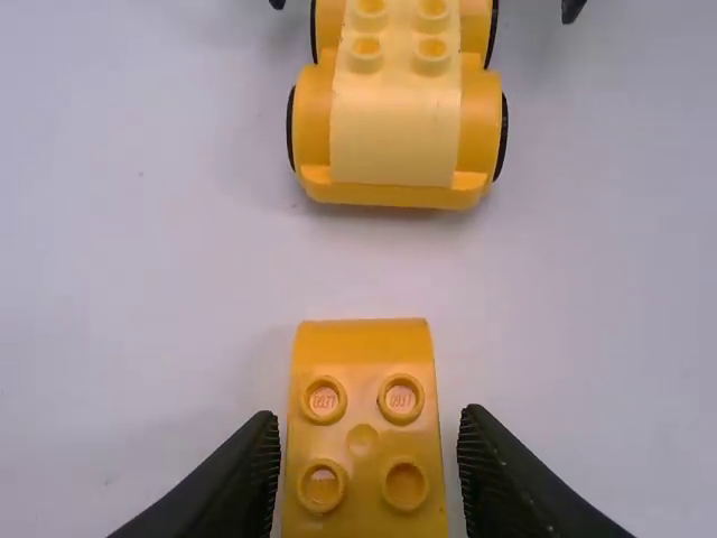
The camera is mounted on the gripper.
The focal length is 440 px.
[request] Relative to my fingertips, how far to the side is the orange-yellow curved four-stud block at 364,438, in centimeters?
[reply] Left by 0.1 cm.
